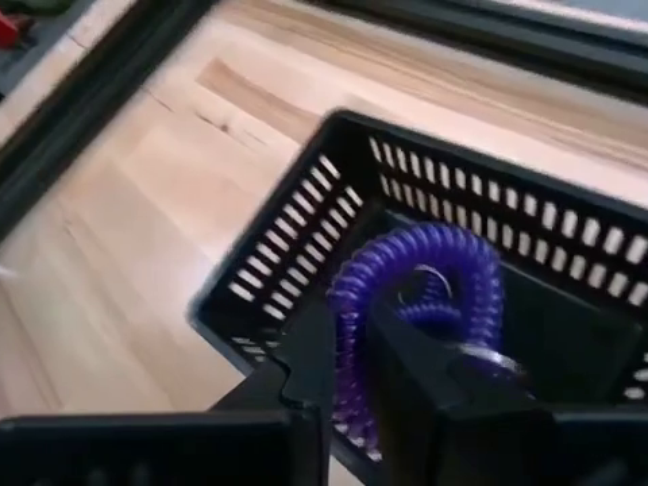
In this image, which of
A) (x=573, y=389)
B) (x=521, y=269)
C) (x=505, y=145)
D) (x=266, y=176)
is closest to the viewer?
(x=573, y=389)

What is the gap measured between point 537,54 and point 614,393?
158 millimetres

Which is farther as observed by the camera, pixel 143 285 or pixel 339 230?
pixel 143 285

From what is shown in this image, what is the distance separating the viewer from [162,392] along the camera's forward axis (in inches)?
9.03

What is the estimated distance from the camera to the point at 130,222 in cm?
29.8

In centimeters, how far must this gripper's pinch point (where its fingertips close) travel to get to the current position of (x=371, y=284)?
1.2

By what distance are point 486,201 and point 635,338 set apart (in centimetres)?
7.4

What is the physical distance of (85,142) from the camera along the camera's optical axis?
14.13 inches

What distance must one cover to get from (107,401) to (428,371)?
0.760ft

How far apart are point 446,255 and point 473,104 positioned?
5.36 inches

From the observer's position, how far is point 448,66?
0.811 ft

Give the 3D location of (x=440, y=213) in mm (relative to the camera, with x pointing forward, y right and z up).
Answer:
(197, 52, 13)

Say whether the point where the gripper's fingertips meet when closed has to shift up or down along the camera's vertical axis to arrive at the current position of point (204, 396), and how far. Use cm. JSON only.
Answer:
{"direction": "down", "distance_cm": 5.9}

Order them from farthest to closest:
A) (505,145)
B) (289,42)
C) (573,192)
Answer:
(289,42) → (505,145) → (573,192)

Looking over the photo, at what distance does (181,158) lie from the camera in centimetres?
30.4

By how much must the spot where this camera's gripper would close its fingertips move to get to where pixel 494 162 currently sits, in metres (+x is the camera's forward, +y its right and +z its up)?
(0.046, 0.053, 0.047)

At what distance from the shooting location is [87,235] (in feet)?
1.016

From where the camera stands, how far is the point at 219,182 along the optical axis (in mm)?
278

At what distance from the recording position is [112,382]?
0.804 feet

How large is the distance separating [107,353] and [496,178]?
9.16 inches

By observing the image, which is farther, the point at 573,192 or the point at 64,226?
the point at 64,226

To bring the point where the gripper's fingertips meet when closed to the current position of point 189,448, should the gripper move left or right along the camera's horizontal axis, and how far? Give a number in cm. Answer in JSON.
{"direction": "left", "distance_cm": 1.7}

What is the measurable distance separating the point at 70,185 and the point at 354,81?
0.241 m

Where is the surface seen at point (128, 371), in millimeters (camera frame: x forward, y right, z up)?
(244, -111, -73)

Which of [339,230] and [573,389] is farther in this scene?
[339,230]

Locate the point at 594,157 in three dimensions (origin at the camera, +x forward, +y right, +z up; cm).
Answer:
(19.6, 11.9, 3.8)

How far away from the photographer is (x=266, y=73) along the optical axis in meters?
0.306
